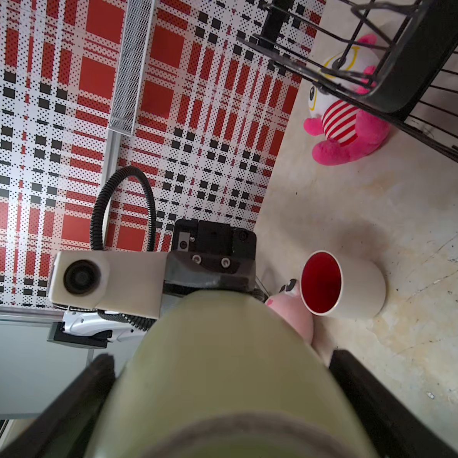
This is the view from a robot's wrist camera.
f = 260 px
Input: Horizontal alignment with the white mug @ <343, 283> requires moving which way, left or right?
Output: It's right for the white mug @ <343, 283>.
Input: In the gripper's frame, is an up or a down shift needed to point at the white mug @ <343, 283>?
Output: It's down in the gripper's frame.
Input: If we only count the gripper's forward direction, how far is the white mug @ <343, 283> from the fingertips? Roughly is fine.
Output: Around 0.20 meters to go.
